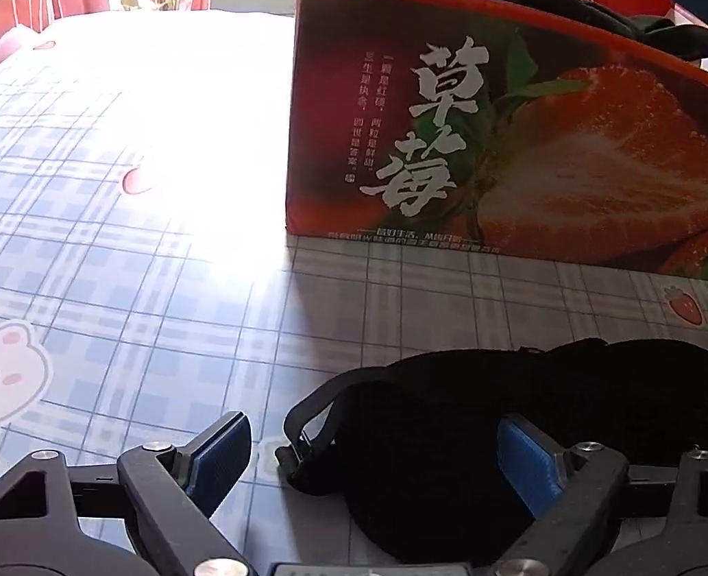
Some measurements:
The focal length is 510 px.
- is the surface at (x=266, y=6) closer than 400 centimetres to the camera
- yes
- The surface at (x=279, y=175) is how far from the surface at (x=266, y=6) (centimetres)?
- ~187.6 centimetres
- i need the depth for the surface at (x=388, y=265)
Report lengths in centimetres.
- ~24.8 centimetres
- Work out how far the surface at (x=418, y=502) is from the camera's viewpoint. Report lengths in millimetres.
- ~153 millimetres
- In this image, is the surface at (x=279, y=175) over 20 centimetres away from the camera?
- yes
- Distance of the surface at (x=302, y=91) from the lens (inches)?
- ~7.5 inches
